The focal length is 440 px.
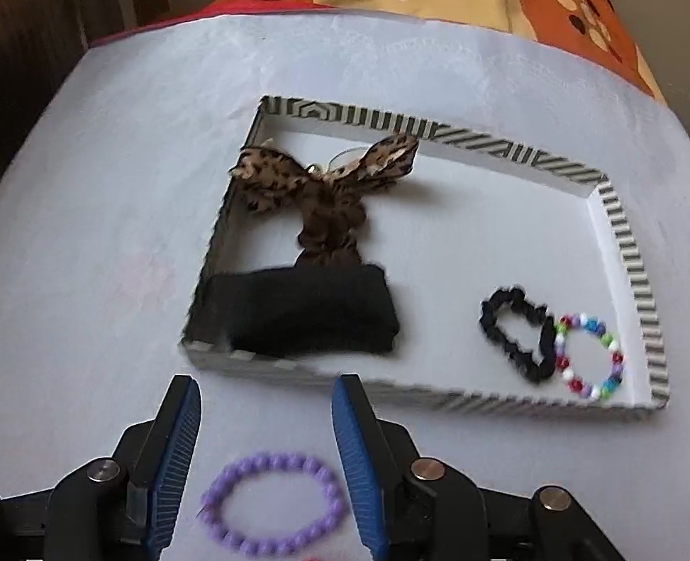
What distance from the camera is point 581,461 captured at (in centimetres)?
24.4

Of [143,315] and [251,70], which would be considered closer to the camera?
[143,315]

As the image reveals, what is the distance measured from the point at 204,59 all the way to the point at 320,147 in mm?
149

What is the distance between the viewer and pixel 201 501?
0.652 feet

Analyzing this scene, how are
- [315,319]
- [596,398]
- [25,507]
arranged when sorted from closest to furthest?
[25,507] < [315,319] < [596,398]

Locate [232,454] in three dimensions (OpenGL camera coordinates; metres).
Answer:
(-0.058, -0.094, -0.216)

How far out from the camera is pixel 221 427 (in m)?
0.22

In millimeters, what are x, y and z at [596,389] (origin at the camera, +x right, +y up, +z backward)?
(181, -75, -266)

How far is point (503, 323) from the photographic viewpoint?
289 mm

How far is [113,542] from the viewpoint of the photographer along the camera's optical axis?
0.06 metres

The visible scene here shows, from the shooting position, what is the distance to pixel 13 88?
1.216ft

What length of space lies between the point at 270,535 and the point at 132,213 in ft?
0.78

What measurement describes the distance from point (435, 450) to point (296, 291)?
0.400ft

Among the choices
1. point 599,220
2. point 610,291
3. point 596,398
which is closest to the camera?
point 596,398

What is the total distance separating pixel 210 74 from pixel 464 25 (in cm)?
27.1

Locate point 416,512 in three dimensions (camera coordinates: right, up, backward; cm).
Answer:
(1.5, -4.2, -7.2)

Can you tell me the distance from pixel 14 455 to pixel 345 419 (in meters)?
0.22

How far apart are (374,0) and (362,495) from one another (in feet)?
1.57

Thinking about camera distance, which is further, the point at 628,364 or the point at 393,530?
the point at 628,364

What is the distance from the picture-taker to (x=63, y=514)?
2.19 inches

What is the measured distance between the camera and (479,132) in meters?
0.34

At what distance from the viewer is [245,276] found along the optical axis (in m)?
0.24

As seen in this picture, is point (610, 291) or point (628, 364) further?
point (610, 291)
